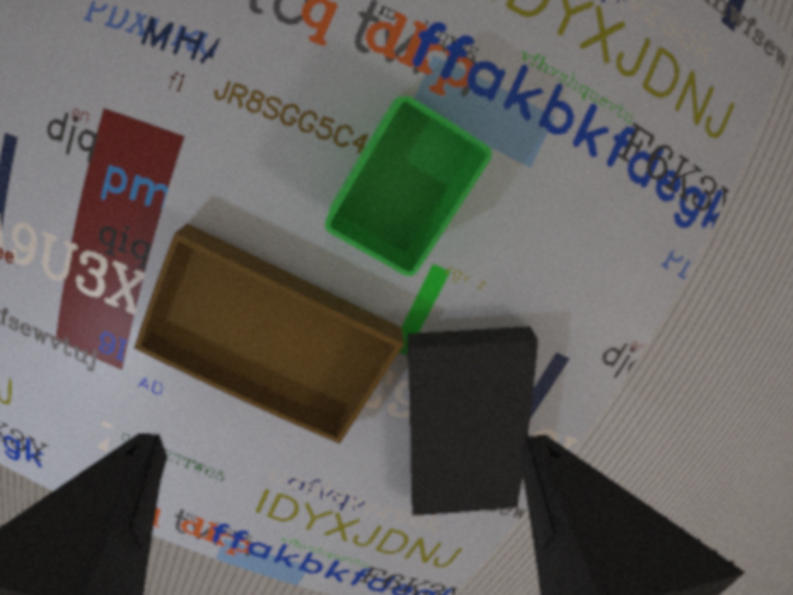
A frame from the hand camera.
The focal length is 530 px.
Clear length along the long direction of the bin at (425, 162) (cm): 7
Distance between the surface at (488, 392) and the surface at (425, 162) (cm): 15
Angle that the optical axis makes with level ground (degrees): 68
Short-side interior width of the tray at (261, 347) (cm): 8
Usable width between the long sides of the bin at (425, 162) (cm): 5
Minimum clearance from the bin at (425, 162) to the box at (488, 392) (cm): 5
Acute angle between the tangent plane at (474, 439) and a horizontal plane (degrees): 0
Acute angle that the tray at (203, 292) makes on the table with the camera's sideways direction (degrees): 29
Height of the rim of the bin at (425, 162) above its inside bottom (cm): 4
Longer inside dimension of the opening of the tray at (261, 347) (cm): 14
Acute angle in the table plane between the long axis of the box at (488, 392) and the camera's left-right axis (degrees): 88
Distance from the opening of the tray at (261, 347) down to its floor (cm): 2
